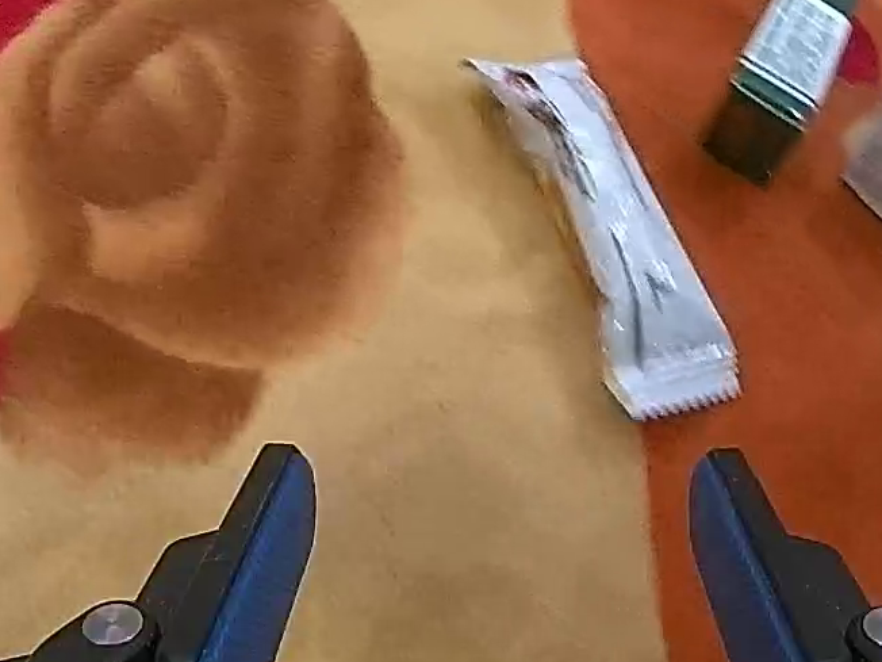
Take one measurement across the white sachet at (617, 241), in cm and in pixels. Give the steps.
Actual span ~ 8.0 cm
Opposite edges: (542, 63), (690, 412)
Span in pixels = sqrt((690 - 542)**2 + (412 - 63)**2) = 379 px
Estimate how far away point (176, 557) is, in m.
0.09
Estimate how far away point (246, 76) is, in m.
0.18
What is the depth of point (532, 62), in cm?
20.2
